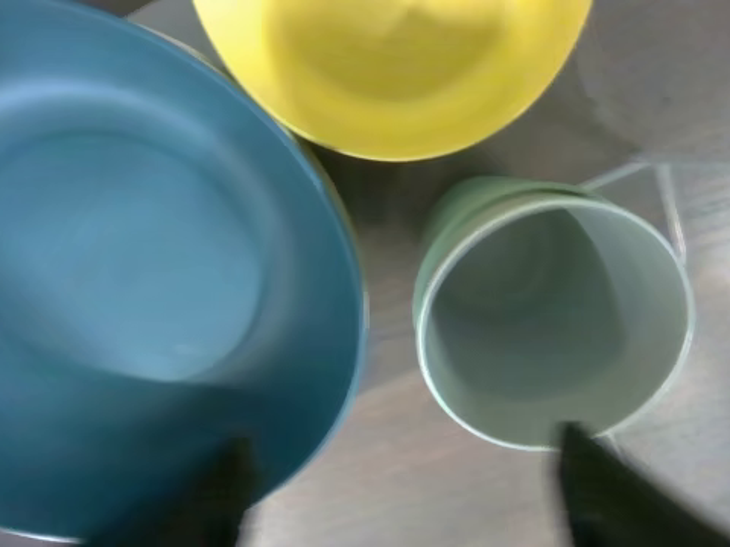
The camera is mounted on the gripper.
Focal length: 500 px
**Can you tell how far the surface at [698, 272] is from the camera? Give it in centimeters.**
The depth is 24.4 cm.

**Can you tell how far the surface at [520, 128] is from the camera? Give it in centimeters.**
The depth is 22.2 cm.

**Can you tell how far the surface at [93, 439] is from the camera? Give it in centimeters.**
The depth is 23.7 cm.

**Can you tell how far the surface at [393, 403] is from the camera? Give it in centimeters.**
The depth is 27.5 cm.

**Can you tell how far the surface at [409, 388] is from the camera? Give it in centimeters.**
The depth is 27.2 cm.

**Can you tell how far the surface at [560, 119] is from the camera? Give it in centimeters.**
The depth is 22.0 cm.

